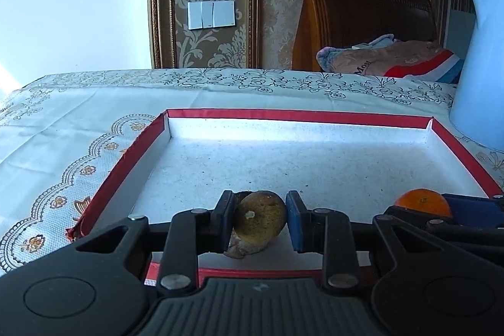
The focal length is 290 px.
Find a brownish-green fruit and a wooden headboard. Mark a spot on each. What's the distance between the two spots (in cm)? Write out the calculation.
Brownish-green fruit: at (259, 217), depth ≈ 13.1 cm
Wooden headboard: at (349, 8), depth ≈ 122.7 cm
Gap across the image ≈ 74.5 cm
Depth gap = 122.7 − 13.1 = 109.6 cm
Straight-line distance = √(gap across the image² + depth gap²) = √(74.5² + 109.6²) = 132.5 cm
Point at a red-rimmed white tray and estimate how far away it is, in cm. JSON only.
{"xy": [353, 163], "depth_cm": 27.2}
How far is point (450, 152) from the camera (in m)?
0.258
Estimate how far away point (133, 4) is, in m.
0.723
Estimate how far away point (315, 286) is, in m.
0.059
